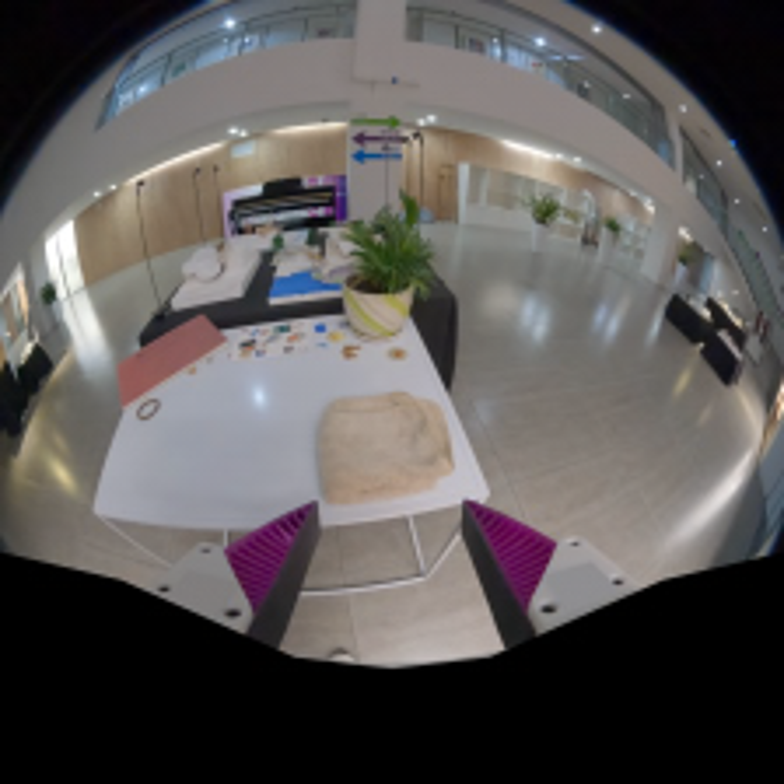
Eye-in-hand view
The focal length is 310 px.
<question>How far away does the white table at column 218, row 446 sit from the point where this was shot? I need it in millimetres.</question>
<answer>roughly 521 millimetres</answer>
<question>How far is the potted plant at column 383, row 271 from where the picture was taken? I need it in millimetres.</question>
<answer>roughly 656 millimetres</answer>
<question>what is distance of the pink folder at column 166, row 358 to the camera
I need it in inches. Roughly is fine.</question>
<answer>roughly 28 inches</answer>
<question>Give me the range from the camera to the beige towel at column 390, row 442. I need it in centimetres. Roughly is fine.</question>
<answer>roughly 52 centimetres</answer>
